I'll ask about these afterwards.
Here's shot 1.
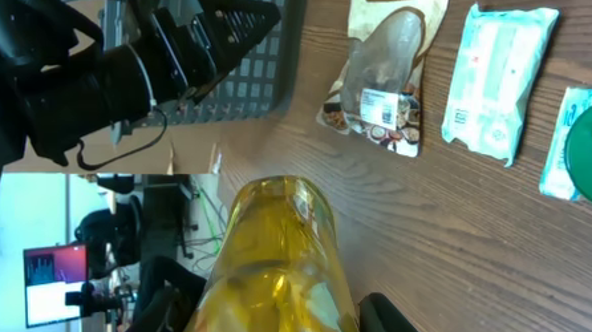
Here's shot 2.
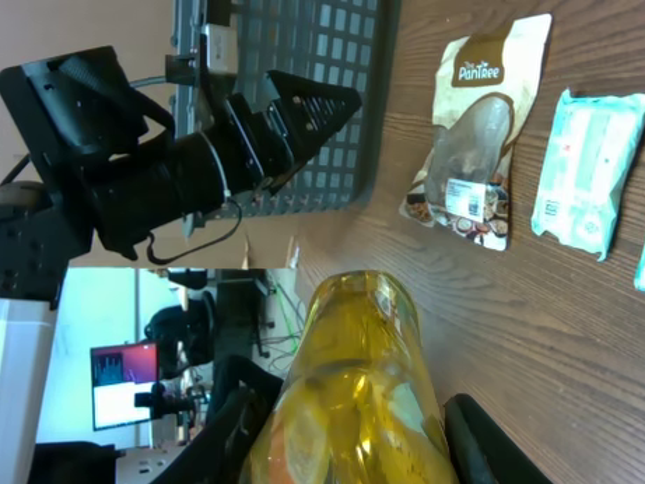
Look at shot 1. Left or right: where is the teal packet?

right

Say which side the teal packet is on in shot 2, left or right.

right

